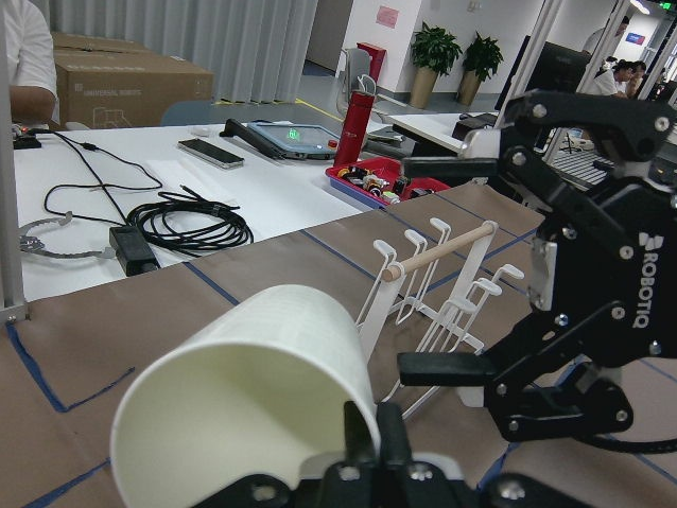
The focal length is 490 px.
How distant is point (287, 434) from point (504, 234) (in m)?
0.999

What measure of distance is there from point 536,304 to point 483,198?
1.124 metres

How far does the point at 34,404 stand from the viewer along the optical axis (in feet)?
1.475

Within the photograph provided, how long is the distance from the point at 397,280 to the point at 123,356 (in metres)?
0.302

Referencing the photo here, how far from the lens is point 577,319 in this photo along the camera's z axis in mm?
211

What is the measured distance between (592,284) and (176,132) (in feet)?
4.320

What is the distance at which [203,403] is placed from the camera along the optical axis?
18.1cm

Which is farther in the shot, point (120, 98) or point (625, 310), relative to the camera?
point (120, 98)

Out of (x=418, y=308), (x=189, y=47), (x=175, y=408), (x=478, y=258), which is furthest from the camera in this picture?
(x=189, y=47)

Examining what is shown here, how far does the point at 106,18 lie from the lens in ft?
10.698

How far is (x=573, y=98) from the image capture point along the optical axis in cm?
19.3

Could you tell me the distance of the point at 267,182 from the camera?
47.88 inches

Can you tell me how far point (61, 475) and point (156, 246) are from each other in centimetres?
49.6

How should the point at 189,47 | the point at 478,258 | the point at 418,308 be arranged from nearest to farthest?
the point at 478,258
the point at 418,308
the point at 189,47

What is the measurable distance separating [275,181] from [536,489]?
3.840 feet

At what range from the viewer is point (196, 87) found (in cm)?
307.2

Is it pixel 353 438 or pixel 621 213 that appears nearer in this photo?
pixel 353 438

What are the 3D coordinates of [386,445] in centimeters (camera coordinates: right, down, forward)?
(1.3, 5.1, 13.0)

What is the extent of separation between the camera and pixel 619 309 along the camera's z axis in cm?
20.5

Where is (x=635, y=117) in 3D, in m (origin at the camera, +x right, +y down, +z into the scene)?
(0.117, -0.054, 0.194)

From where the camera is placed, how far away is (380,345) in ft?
2.148

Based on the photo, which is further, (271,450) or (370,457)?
(271,450)

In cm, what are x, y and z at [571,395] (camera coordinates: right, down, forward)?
(10.6, 6.4, 22.4)
